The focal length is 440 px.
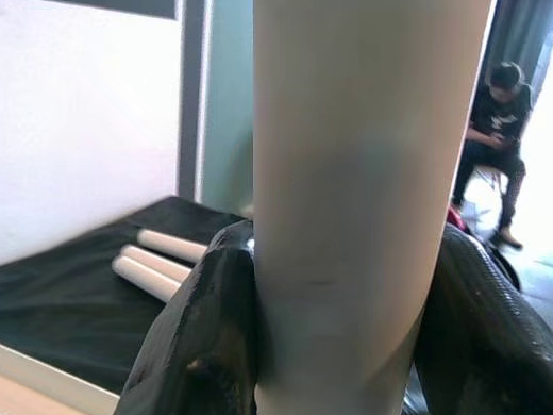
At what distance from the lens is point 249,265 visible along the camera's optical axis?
2.93 inches

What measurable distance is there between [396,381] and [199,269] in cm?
3.9

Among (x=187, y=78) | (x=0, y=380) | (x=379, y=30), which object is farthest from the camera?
(x=187, y=78)

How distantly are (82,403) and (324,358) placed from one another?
36.7cm

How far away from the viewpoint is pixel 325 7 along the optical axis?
0.053 meters

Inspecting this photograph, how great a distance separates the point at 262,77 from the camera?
0.061m

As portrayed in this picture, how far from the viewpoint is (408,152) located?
5.7cm

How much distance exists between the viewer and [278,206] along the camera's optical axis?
64 millimetres

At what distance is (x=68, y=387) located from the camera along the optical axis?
15.17 inches

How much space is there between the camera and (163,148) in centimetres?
83.9

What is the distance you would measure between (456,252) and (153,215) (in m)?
0.774

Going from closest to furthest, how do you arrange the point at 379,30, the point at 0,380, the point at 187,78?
1. the point at 379,30
2. the point at 0,380
3. the point at 187,78

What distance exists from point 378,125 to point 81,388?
16.14 inches

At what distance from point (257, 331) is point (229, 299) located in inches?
0.49

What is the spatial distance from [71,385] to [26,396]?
1.32 inches

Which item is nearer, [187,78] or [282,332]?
[282,332]

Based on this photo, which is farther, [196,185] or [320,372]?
[196,185]

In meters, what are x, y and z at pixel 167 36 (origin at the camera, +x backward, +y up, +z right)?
(-0.795, 0.311, -0.198)

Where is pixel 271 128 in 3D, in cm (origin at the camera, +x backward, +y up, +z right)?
(-6.1, 1.1, -0.1)

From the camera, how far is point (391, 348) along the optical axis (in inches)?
2.79

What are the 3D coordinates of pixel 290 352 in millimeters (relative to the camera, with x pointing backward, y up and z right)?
(-73, -24, 2)

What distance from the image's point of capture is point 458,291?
6.5 cm
